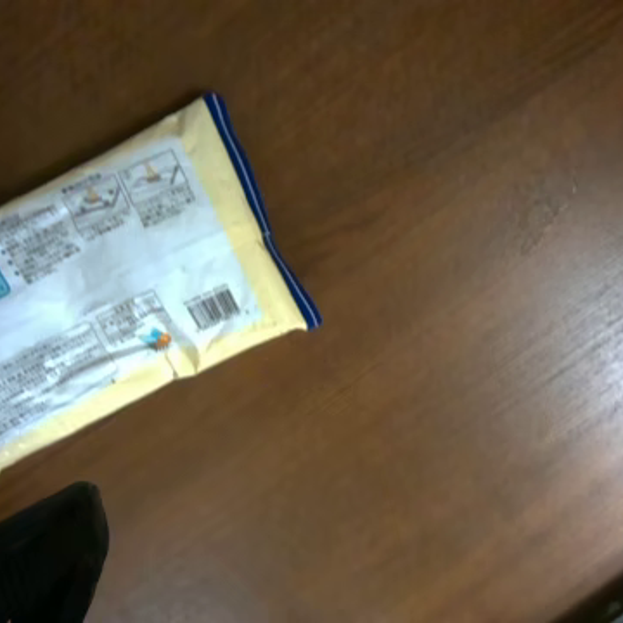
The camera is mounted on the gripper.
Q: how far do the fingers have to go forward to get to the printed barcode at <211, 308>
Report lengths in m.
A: About 0.205 metres.
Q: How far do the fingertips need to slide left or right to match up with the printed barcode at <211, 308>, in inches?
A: My estimate is 3.5 inches left.
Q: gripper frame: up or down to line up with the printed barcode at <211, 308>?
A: Go down.
